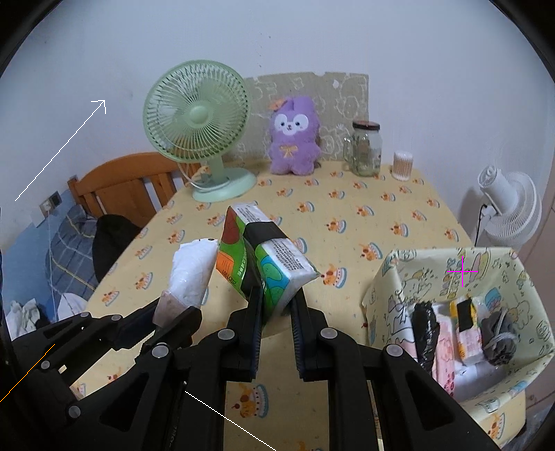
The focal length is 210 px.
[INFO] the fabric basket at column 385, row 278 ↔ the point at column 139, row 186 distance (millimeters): 928
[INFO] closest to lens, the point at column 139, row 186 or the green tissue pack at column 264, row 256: green tissue pack at column 264, row 256
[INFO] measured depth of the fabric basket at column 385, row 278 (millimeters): 159
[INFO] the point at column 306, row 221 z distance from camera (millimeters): 381
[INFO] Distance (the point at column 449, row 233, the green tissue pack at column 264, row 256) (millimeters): 391
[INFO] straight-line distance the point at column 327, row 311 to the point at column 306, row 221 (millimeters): 184
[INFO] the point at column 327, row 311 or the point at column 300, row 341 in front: point at column 300, row 341
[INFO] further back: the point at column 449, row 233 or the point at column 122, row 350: point at column 449, row 233
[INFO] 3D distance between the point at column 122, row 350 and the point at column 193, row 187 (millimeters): 462
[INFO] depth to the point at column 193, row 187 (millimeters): 558
